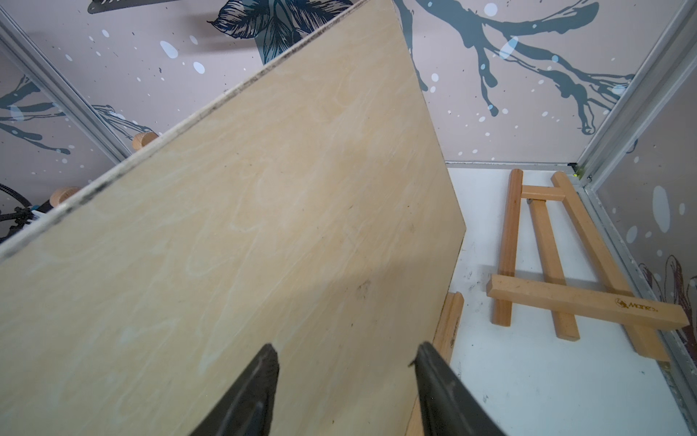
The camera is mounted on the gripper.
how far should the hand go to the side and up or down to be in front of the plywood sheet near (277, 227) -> Left 3.9 centimetres, up 2.2 centimetres
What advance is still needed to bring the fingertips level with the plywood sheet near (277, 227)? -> Approx. 5.5 centimetres
